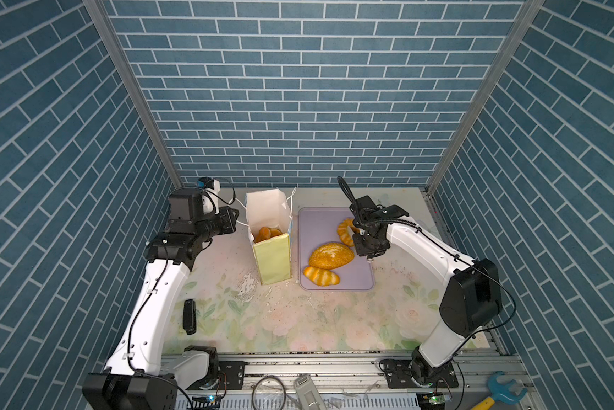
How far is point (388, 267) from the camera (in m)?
0.987
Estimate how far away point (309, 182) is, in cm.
127.0
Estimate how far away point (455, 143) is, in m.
1.066
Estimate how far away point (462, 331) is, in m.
0.479
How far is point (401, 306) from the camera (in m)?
0.894
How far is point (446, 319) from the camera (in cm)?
52.6
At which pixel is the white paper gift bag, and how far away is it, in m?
(271, 208), 0.940 m
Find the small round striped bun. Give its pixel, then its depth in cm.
(267, 232), 98.1 cm
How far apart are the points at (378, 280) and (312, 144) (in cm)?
59.5
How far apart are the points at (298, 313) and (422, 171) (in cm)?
85.5
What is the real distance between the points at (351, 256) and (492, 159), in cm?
58.2
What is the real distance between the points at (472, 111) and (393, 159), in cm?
32.5
